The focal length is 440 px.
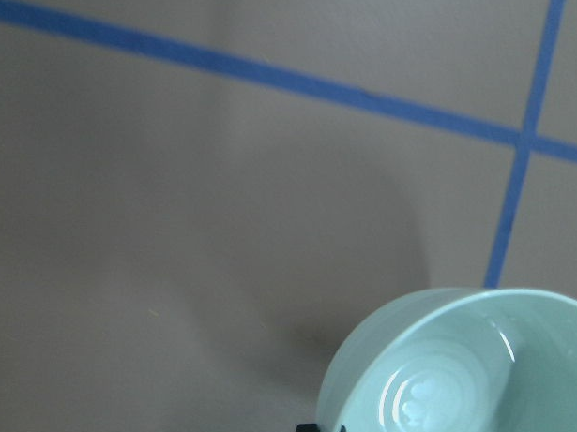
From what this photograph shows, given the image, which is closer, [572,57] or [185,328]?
[185,328]

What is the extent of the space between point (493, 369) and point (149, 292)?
0.535 feet

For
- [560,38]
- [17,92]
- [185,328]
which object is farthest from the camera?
[560,38]

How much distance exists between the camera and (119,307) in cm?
19.1

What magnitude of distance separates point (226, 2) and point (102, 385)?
0.177m

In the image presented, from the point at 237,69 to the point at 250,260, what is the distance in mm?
86

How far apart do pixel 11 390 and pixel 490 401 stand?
8.44 inches

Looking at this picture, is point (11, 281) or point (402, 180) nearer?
point (11, 281)

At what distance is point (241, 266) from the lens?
0.663 ft

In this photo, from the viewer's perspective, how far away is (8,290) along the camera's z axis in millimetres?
180

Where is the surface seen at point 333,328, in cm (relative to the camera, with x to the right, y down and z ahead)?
(2.2, 5.6, 21.7)

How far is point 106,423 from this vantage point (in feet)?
0.644

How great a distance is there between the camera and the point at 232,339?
205 millimetres

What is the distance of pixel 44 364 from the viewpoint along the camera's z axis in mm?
187

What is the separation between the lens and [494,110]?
0.733 feet

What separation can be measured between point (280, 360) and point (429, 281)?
0.087 meters

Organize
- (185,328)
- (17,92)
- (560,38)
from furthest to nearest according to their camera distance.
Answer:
(560,38)
(185,328)
(17,92)

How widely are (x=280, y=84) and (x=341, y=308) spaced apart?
0.111 m

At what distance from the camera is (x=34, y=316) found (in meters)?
0.183

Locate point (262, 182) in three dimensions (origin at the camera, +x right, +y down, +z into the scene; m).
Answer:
(-0.012, -0.015, 0.200)

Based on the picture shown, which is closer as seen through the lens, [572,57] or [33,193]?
[33,193]

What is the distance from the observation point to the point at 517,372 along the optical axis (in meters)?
0.201

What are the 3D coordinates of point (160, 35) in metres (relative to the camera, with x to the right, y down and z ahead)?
(-0.053, -0.076, 0.182)
